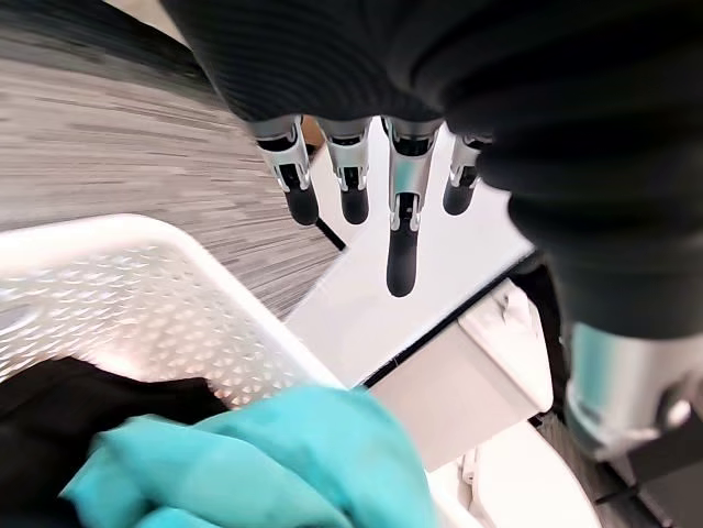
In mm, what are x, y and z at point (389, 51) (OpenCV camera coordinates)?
(5, -41, 62)

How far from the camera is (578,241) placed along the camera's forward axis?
61 mm

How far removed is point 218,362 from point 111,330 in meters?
0.084

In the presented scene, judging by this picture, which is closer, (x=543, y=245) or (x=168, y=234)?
(x=543, y=245)

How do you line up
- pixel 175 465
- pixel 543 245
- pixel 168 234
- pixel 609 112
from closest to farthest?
pixel 609 112, pixel 543 245, pixel 175 465, pixel 168 234

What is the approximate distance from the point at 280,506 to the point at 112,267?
0.626 ft

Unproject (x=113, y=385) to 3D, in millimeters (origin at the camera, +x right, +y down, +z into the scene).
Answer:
(-187, 84, 252)

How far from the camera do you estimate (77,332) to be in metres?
0.238

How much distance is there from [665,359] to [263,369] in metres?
0.261

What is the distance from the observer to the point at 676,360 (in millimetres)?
66

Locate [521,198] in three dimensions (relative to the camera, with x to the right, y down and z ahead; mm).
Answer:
(32, -15, 66)

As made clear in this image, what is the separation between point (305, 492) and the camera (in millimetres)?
148

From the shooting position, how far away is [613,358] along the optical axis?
70 mm

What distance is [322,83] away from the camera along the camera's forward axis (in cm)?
7.6

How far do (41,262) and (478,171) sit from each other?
23.2 cm

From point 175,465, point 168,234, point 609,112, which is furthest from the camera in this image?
point 168,234

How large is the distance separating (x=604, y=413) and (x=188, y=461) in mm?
161

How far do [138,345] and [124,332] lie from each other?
0.056ft

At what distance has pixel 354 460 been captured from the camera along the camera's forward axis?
0.560 ft

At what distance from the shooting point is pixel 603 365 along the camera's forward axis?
0.071 meters

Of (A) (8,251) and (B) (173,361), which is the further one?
(B) (173,361)

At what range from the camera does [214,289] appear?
266 mm

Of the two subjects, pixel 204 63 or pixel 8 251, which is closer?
pixel 204 63
